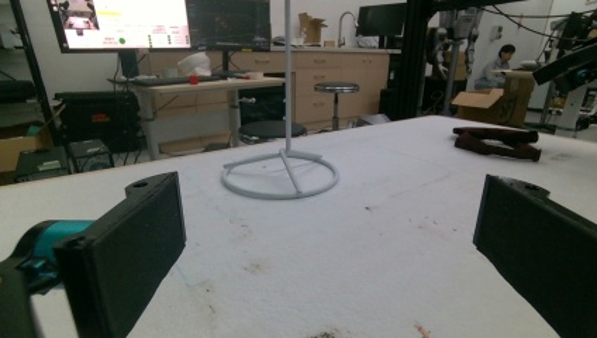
| the spot at (x=507, y=89) z-depth | 2.12 m. |
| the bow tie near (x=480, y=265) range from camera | Not found. |
| the stand near (x=280, y=173) depth from viewpoint | 0.37 m. |
